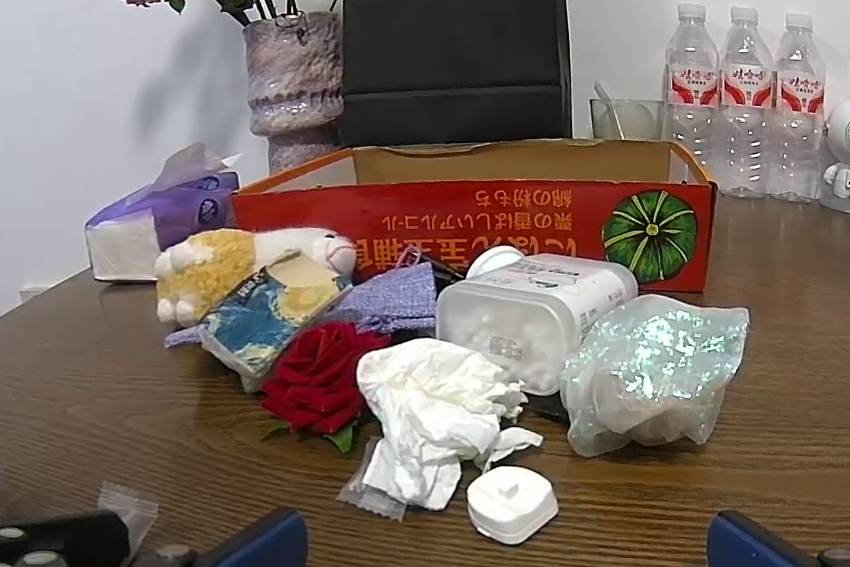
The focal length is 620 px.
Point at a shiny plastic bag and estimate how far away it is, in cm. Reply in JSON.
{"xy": [652, 377], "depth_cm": 19.7}
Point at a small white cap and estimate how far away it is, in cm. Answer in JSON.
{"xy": [513, 506], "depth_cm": 19.1}
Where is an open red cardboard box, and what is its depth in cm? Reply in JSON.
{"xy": [475, 220], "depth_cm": 37.4}
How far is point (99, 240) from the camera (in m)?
0.452
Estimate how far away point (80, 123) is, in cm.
85.2
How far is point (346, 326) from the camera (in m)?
0.254
